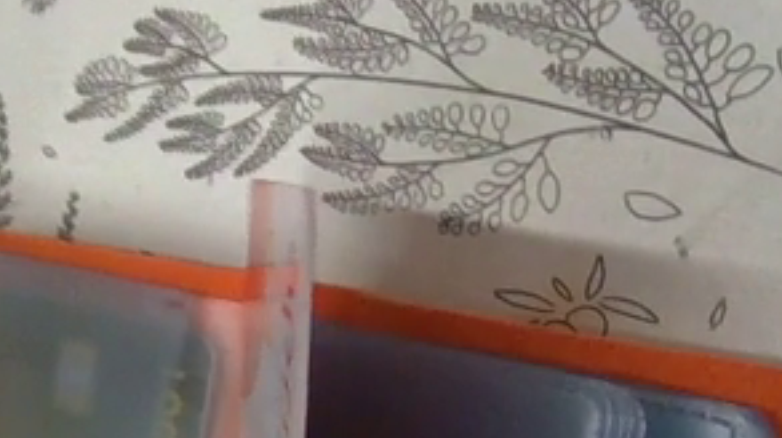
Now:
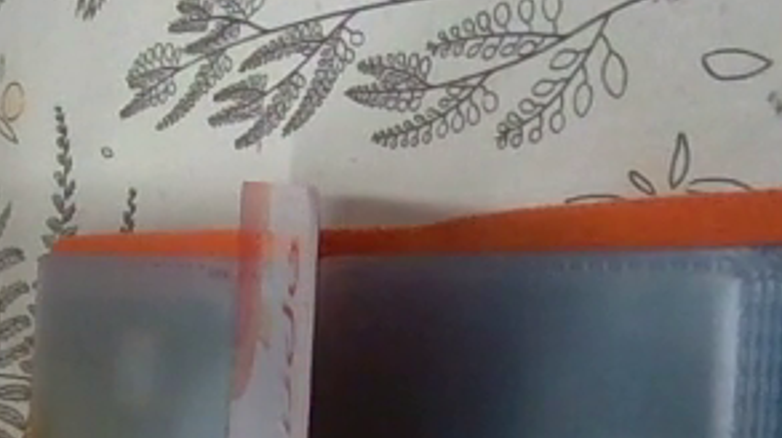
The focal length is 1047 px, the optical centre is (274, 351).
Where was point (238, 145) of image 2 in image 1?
[189, 175]
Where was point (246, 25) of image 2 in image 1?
[206, 62]
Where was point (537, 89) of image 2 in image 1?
[480, 188]
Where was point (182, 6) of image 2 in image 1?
[140, 26]
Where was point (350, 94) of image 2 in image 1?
[305, 153]
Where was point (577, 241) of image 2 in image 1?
[507, 339]
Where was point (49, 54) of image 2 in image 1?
out of view
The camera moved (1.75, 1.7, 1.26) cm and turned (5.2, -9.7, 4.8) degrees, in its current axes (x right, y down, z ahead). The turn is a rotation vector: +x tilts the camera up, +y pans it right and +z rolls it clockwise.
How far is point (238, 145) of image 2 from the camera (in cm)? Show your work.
Match in image 1: (189, 175)
Lens distortion: small
Corrected for the turn = (189, 175) rotated by (-5.2, 9.7, -4.8) degrees = (356, 272)
Parallax in y = 272 - 145 = 127 px
Pixels from centre = 272 - 351 = -79 px
Depth = (focal length * move down - pixels from centre * move ahead) / parallax = (1047 * 1.7 - (-79) * 1.26) / 127 = (1779.9 - (-99.54)) / 127 = 1879.44 / 127 = 14.8 cm
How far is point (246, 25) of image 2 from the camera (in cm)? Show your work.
Match in image 1: (206, 62)
Lens distortion: small
Corrected for the turn = (206, 62) rotated by (-5.2, 9.7, -4.8) degrees = (364, 161)
Parallax in y = 161 - 25 = 136 px
Pixels from centre = 161 - 351 = -190 px
Depth = (focal length * move down - pixels from centre * move ahead) / parallax = (1047 * 1.7 - (-190) * 1.26) / 136 = (1779.9 - (-239.4)) / 136 = 2019.3 / 136 = 14.8 cm
